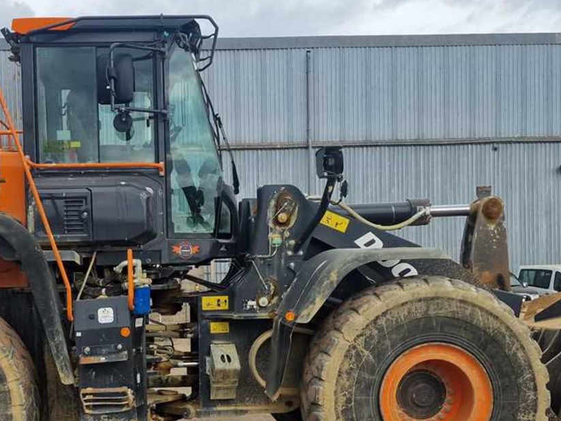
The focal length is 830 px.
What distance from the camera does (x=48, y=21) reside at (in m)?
5.21

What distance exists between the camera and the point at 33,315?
5204 mm

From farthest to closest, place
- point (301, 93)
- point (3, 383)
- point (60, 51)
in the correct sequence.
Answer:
point (301, 93) > point (60, 51) > point (3, 383)

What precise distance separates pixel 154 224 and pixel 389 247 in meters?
1.62

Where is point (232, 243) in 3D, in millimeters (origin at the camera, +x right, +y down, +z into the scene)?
(-330, 227, 5719)

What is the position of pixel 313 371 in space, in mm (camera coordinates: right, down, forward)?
(194, 955, 4895)

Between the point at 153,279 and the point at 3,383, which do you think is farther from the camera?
the point at 153,279

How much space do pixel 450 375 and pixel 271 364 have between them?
3.57 ft

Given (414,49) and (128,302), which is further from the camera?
(414,49)

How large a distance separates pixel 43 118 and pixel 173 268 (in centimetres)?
128

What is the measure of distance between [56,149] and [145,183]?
60 centimetres

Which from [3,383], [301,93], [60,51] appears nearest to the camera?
[3,383]

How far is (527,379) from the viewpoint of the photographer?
16.5 feet

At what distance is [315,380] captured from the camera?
15.9ft

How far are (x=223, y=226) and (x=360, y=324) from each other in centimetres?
131

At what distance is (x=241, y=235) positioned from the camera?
573 cm

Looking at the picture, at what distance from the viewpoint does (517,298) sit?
565 cm

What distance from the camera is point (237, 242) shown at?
226 inches

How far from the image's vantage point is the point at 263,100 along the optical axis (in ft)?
73.0

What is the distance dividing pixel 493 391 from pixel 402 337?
2.09 feet

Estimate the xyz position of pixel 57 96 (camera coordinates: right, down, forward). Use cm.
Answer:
(-141, -71, 523)

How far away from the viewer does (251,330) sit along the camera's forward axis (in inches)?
211

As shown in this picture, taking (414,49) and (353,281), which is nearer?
(353,281)
